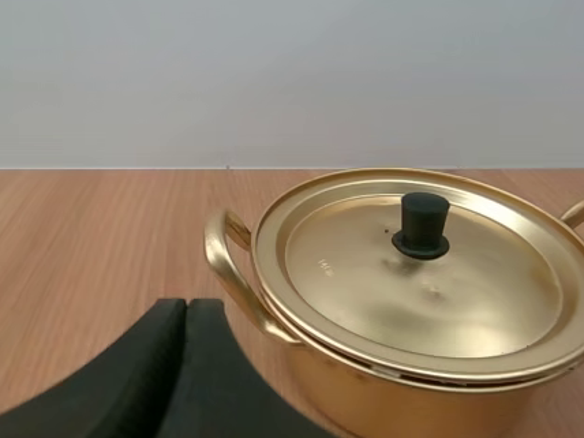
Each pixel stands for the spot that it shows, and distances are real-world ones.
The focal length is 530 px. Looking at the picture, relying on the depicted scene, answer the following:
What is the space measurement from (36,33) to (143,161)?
0.15m

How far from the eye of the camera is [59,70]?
0.44 metres

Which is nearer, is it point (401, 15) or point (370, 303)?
point (370, 303)

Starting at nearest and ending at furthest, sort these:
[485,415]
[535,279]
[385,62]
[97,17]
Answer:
[485,415] < [535,279] < [97,17] < [385,62]

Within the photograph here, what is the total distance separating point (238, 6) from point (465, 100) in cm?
21.9

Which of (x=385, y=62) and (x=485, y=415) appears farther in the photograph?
(x=385, y=62)

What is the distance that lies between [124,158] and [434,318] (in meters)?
0.35

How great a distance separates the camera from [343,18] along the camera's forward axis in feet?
1.43

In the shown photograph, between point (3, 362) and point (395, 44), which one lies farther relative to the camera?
point (395, 44)

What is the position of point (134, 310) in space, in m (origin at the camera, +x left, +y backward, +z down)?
(0.100, -0.331, 0.058)

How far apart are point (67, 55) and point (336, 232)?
0.980ft

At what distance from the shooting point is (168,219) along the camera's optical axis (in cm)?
42.2

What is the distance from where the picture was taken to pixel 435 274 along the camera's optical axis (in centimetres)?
25.5

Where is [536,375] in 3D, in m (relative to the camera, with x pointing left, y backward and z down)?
(-0.092, -0.212, 0.059)

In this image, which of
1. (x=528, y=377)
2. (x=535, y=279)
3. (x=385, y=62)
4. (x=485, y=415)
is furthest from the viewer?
(x=385, y=62)

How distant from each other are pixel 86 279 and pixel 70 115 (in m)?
0.19

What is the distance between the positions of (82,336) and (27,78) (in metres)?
0.26

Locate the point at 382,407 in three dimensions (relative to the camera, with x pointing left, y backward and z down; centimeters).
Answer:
(-3.8, -23.5, 8.0)

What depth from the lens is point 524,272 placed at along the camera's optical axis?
0.879 ft

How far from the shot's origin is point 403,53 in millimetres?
457

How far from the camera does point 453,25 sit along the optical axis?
0.45m

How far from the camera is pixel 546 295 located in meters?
0.26

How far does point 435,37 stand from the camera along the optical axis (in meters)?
0.45
